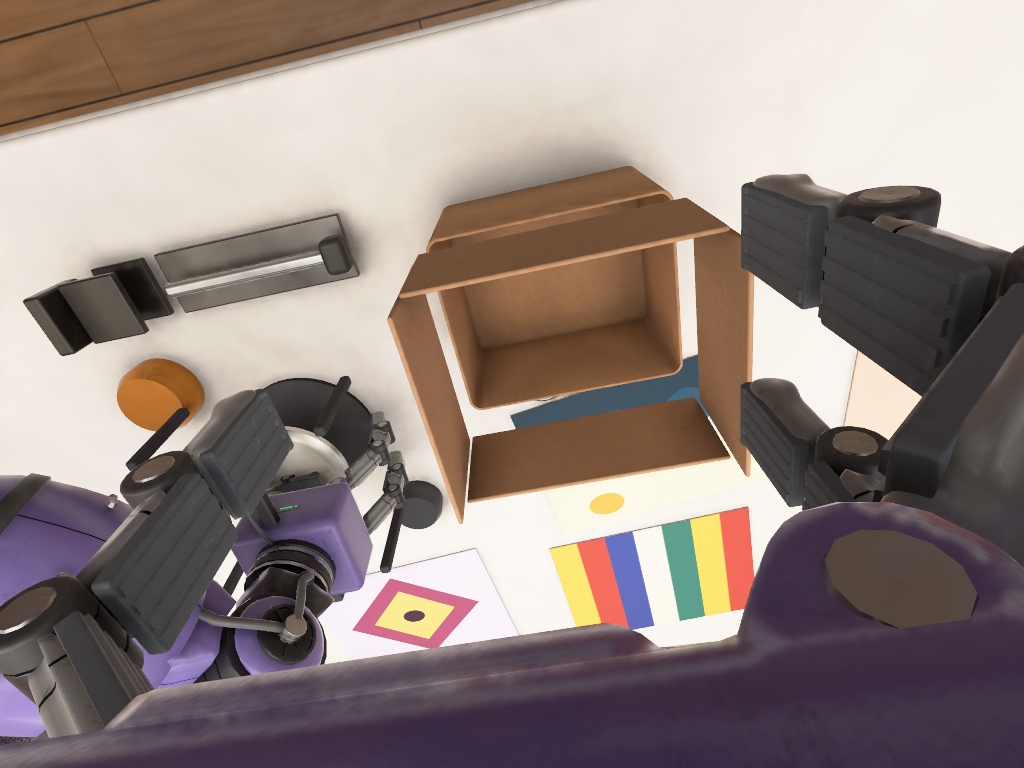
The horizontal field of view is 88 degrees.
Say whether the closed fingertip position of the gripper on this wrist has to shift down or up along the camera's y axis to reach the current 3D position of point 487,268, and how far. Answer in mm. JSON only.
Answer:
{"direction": "up", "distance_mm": 61}

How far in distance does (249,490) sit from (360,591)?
681 millimetres

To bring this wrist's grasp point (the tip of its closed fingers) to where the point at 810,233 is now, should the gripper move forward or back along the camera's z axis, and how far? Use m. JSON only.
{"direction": "back", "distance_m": 0.048}

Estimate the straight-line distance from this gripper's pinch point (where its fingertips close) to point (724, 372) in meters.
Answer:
0.23

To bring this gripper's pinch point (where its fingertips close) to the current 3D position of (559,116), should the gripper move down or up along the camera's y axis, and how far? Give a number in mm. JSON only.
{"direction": "up", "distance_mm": 224}

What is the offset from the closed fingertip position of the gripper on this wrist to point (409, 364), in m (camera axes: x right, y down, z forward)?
(-0.052, -0.008, 0.139)

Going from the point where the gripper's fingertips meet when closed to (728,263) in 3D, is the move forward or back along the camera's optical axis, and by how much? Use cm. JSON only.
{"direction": "forward", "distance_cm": 13.9}

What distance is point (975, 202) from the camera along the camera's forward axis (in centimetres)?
49.4

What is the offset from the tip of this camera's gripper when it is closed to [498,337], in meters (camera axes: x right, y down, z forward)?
(-0.011, -0.045, 0.406)

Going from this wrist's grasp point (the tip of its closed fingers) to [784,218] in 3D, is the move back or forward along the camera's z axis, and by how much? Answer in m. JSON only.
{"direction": "back", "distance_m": 0.042}

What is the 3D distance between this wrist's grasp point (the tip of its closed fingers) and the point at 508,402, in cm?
30.9

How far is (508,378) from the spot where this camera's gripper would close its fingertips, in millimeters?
345

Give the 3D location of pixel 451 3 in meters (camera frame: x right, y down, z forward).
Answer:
(-0.116, -0.731, 1.026)

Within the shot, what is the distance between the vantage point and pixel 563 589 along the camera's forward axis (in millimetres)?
748

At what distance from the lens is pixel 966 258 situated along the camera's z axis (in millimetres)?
69

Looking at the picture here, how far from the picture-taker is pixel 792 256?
10.6 centimetres

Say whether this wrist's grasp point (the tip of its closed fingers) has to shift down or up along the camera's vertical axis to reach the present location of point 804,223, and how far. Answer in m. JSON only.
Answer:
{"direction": "up", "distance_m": 0.027}

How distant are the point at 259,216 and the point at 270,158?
0.05 meters

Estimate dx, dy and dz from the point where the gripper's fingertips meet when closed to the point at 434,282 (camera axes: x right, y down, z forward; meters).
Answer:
(-0.039, -0.053, 0.145)

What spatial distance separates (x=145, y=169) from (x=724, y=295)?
493 millimetres
